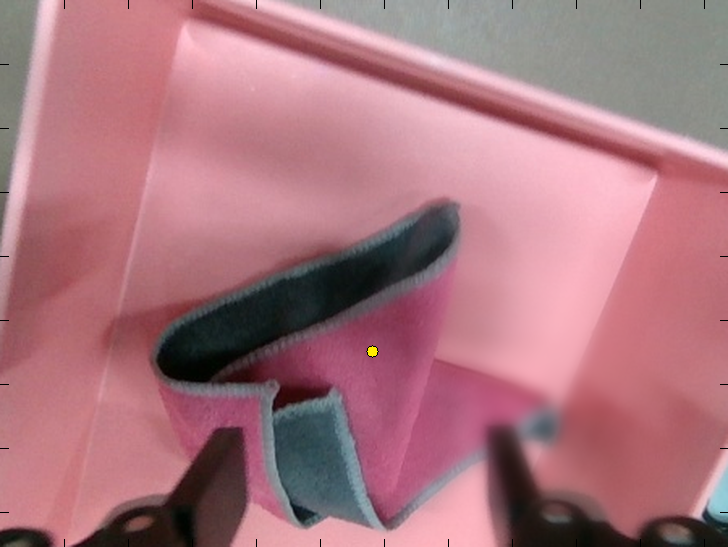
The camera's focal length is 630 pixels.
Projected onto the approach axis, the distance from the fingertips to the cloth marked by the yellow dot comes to 4.3 inches.
